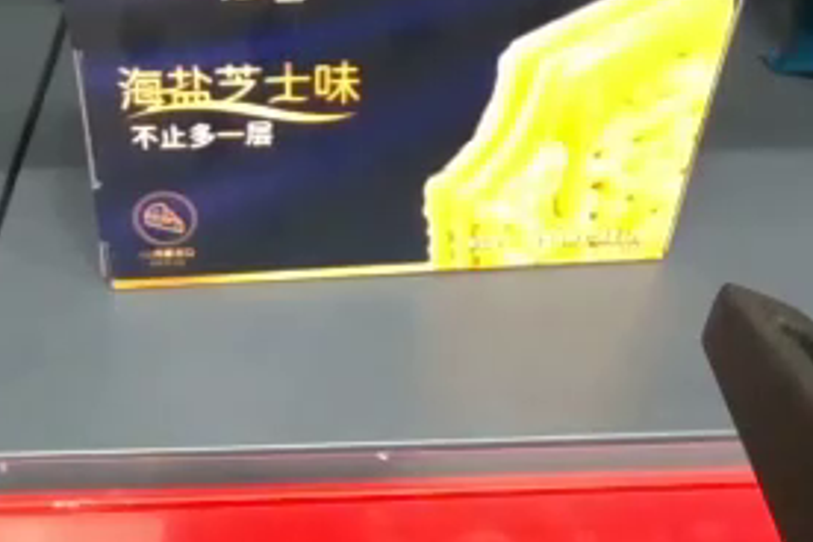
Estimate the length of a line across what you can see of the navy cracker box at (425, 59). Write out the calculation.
Real size ≈ 16.2 cm
Endpoints: (77, 77), (724, 44)
Size in the image = √((724 - 77)² + (77 - 44)²) = 648 px
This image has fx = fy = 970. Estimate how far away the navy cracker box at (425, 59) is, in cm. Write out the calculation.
Distance from the camera = focal length · real size / size in the image = 970 · 16.2 / 648 = 24.2 cm
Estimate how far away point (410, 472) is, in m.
0.23
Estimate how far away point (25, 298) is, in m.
0.28
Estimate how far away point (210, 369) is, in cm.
25.3
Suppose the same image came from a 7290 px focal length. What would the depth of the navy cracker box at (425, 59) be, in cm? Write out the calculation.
Distance from the camera = focal length · real size / size in the image = 7290 · 16.2 / 648 = 182.2 cm
